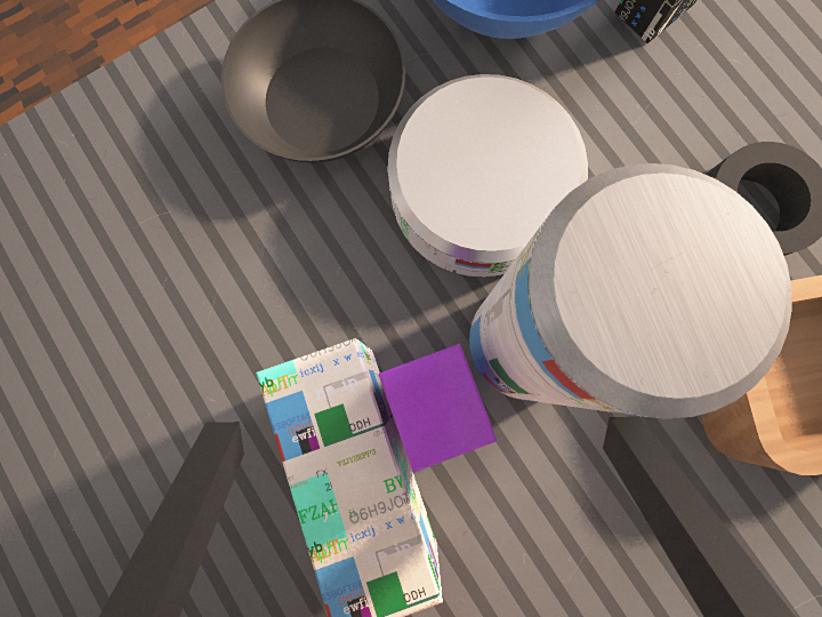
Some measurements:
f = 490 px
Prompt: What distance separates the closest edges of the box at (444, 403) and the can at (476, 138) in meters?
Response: 0.04

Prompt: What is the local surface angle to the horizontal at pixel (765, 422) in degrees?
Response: 0

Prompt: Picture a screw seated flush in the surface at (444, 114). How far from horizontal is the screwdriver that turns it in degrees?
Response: 90

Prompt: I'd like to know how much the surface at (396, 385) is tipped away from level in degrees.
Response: 0

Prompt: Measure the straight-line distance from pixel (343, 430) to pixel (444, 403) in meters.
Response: 0.04

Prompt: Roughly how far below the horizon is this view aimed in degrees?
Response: 81

